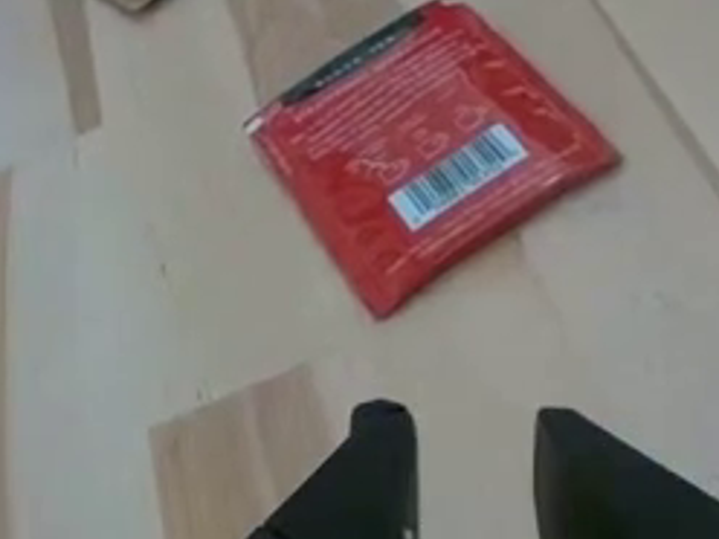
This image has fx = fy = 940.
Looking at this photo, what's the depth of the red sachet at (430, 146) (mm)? The red sachet at (430, 146) has a depth from the camera of 216 mm.
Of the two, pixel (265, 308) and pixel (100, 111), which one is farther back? Out of pixel (265, 308) and pixel (100, 111), the one further from the camera is pixel (100, 111).
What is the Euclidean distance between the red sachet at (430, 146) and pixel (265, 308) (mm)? The distance of the red sachet at (430, 146) from pixel (265, 308) is about 53 mm.
